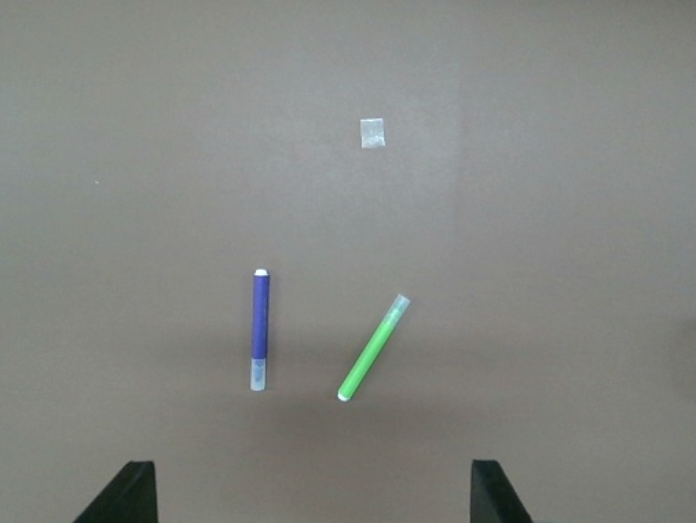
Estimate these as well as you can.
what depth is the green pen at pixel x=373, y=347 at
(in m) Number only.
Answer:
0.569
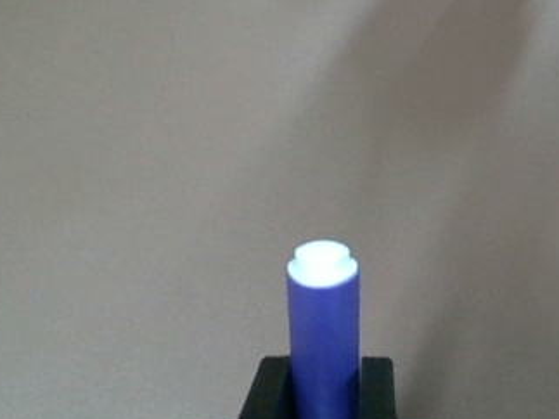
what depth is the blue pen at pixel x=322, y=369 at
(in m) Number only.
Answer:
0.152
